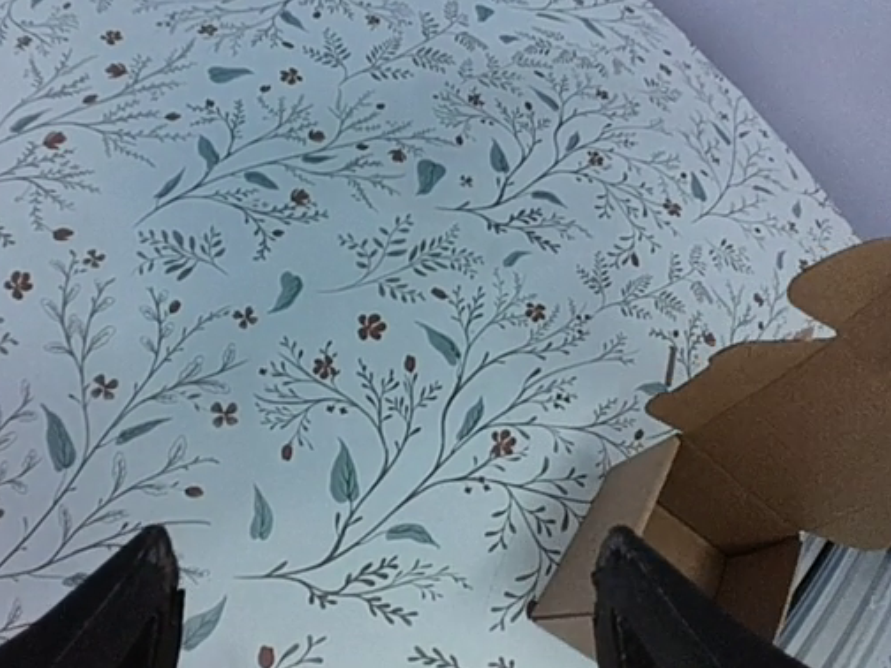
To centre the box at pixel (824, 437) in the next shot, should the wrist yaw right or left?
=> right
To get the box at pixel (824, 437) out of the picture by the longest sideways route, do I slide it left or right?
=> left
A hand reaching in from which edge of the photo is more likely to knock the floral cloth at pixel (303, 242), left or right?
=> left
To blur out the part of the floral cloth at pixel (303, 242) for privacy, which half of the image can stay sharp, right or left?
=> right
